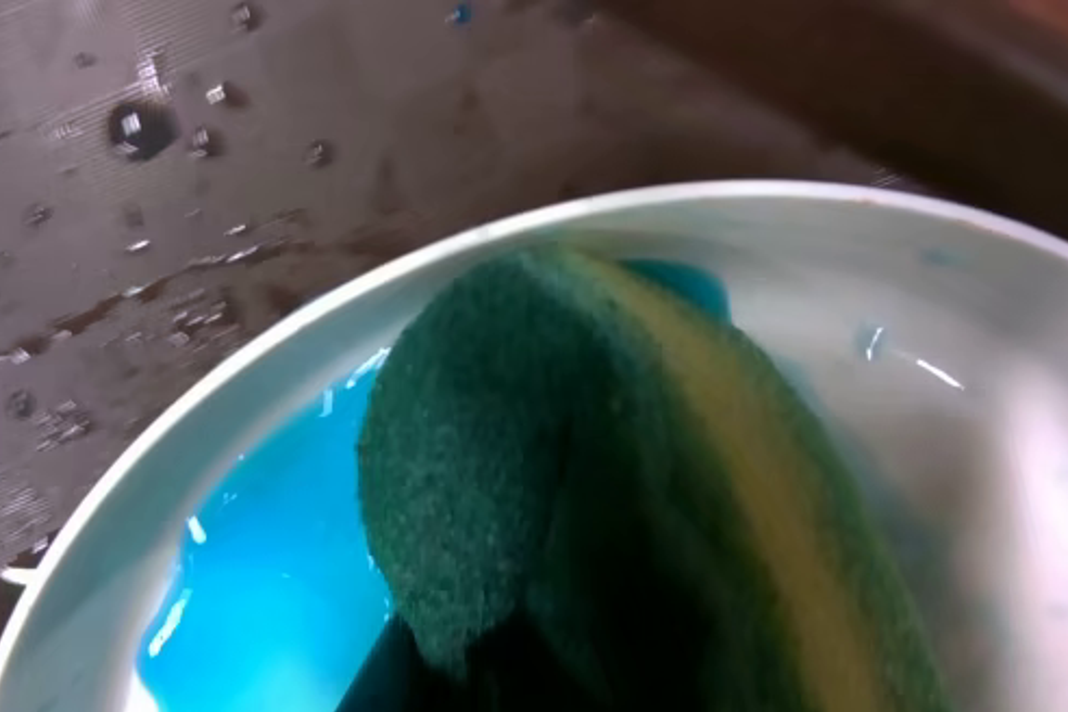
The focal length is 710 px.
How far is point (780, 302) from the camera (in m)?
0.092
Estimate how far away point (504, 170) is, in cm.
9.0
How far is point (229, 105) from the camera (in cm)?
8.6
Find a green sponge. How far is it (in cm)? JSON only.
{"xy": [606, 487], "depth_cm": 8.4}
